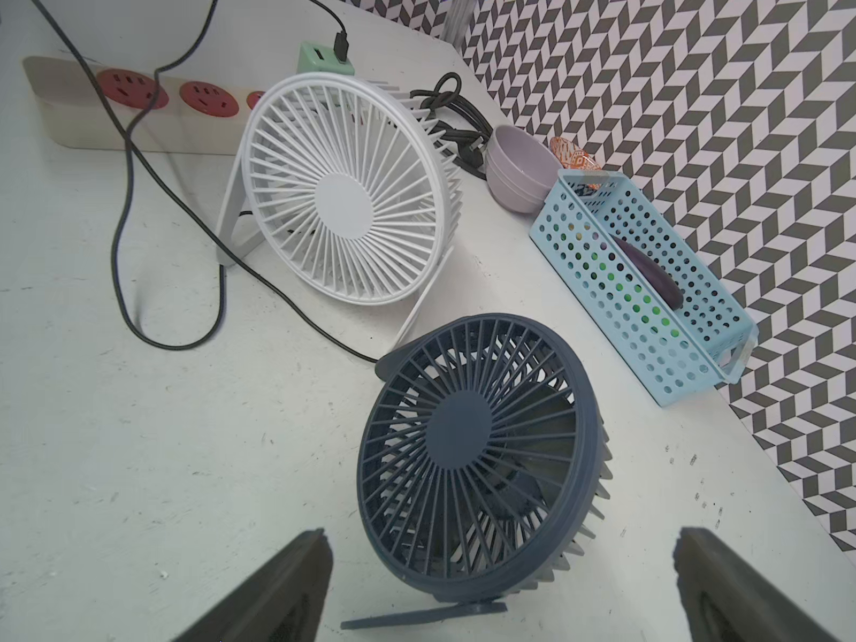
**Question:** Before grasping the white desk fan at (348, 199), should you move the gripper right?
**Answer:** Nope.

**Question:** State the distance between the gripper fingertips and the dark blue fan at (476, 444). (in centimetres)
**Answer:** 6.8 centimetres.

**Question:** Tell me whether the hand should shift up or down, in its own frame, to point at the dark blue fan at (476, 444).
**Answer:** Down.

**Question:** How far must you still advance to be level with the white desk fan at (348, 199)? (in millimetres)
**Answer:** 172 millimetres.

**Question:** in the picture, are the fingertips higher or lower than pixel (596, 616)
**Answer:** Higher.

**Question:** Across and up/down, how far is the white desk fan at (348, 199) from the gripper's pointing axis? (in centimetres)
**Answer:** 8.6 centimetres left, 5.7 centimetres up.

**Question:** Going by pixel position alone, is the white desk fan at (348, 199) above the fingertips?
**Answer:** Yep.

